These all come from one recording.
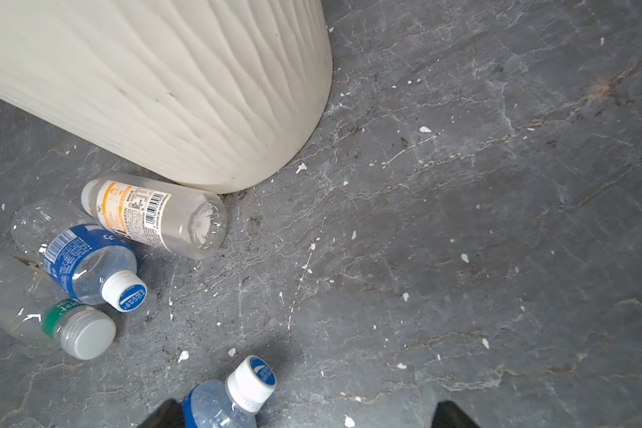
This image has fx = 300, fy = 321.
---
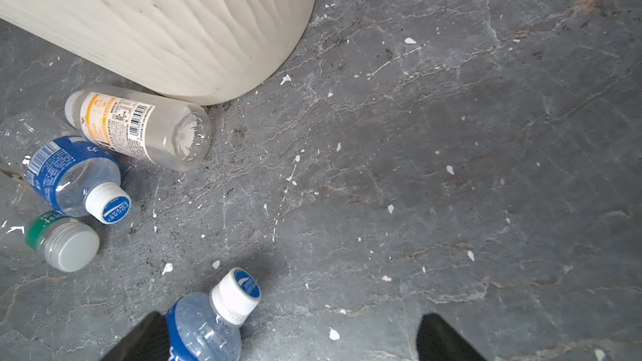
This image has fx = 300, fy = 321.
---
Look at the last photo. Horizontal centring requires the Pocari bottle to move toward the right.
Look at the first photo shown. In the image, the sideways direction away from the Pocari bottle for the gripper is right.
